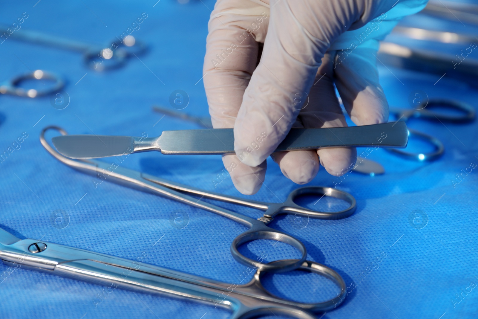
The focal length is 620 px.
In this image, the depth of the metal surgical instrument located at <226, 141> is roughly 28.3 centimeters.
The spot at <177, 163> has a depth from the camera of 34.3 centimeters.
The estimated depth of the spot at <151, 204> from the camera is 30.8 centimeters.
